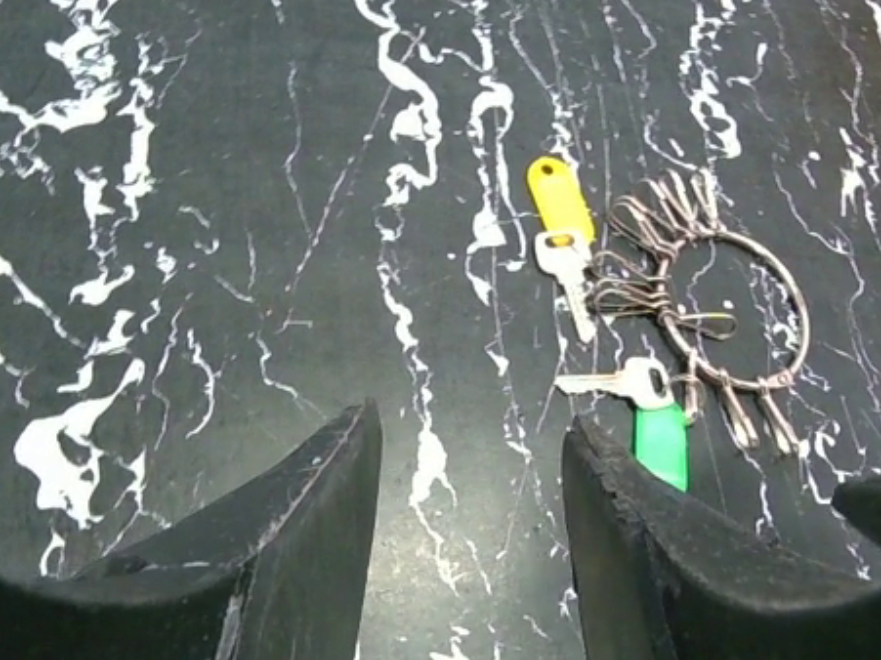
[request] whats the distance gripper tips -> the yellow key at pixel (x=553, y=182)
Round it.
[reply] The gap from the gripper tips to the yellow key at pixel (x=553, y=182) is around 9 in.
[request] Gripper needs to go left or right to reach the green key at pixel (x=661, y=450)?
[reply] With respect to the fingers, the green key at pixel (x=661, y=450) is located on the right.
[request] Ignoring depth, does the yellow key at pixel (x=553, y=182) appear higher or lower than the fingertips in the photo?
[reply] The yellow key at pixel (x=553, y=182) is higher in the photo.
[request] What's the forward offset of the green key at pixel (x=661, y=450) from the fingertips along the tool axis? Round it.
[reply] Along the tool axis, the green key at pixel (x=661, y=450) sits beyond the tool tip by 3 in.
